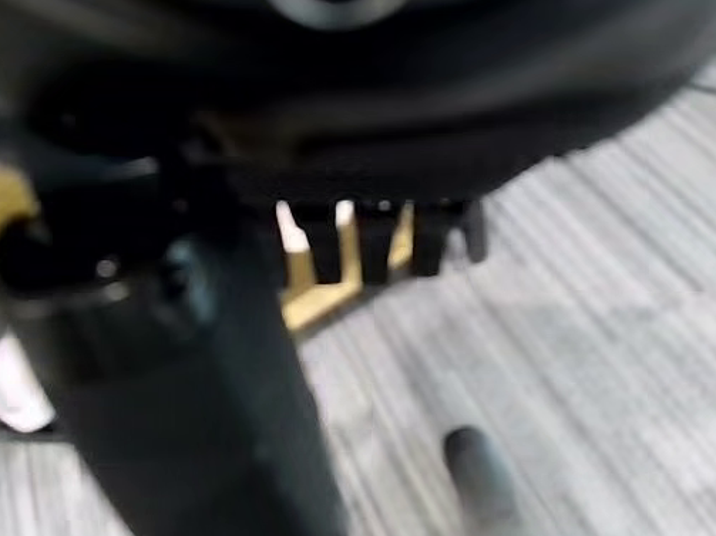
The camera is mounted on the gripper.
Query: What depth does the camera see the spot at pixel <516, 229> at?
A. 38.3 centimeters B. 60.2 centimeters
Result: B.
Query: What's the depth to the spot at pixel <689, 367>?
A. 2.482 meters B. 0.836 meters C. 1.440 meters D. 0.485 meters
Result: D.
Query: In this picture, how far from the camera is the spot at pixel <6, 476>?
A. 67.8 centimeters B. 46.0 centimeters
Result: A.
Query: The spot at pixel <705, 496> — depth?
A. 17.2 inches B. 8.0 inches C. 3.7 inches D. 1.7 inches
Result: A.
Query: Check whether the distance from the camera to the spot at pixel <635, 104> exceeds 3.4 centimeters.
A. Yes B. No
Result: A.
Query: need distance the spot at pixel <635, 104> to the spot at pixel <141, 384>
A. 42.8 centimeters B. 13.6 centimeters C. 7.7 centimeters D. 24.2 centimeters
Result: C.
